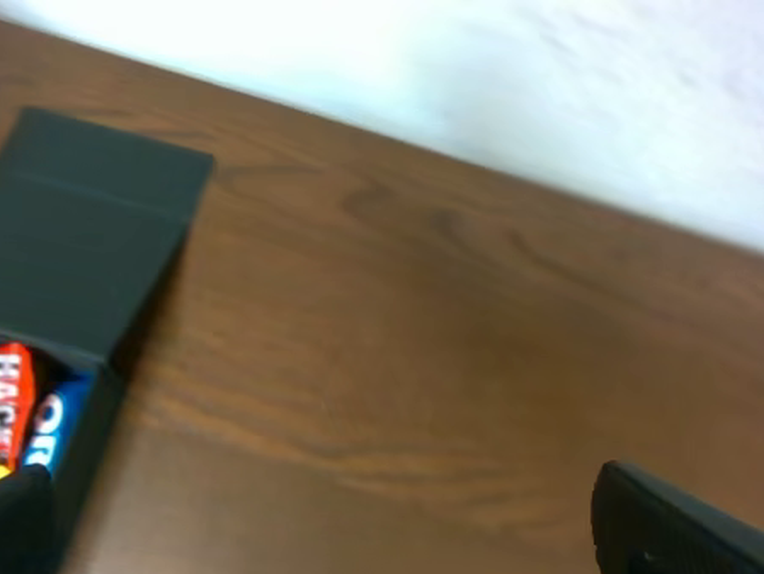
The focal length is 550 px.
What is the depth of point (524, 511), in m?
0.47
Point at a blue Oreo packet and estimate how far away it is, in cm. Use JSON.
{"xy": [62, 406], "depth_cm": 41.1}
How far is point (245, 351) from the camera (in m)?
0.49
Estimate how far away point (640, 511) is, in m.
0.08
